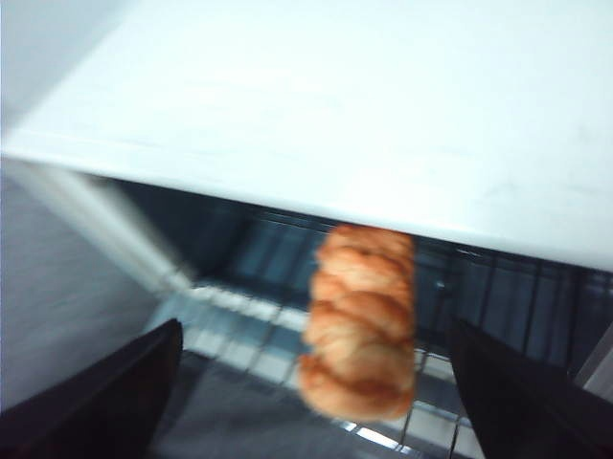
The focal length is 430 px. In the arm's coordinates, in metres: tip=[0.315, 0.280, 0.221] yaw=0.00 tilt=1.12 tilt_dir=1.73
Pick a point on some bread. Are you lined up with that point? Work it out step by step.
Bread: pixel (356, 377)
Where the gripper would land if it went straight down: (379, 426)
Offset right in the picture ≈ -0.006 m
Offset up in the picture ≈ 0.018 m
Picture right, in the arm's axes = (cos(yaw), sin(yaw)) = (cos(0.00), sin(0.00)) = (1.000, 0.000)
Picture up, in the arm's axes = (-sin(yaw), cos(yaw)) = (0.000, 1.000)
Move = offset right * picture right + offset up * picture up = -0.006 * (1.000, 0.000) + 0.018 * (0.000, 1.000) = (-0.006, 0.018) m
New position = tip + move = (0.315, 0.280) + (-0.006, 0.018) = (0.309, 0.298) m
Length of the move = sqrt((-0.006)^2 + 0.018^2) = 0.019 m
Lined up (within 0.02 m)? 0.019 < 0.02, so yes
